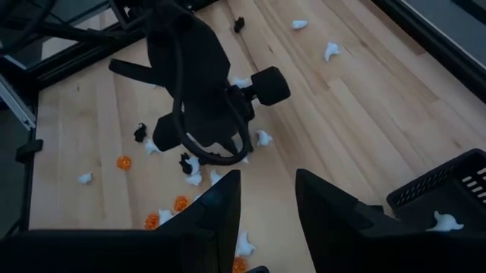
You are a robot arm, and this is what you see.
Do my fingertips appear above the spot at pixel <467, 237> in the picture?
yes
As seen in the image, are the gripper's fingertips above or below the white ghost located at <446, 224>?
above
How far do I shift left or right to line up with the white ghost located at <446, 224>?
right by 219 millimeters
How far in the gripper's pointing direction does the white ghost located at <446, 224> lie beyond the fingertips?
approximately 132 millimeters
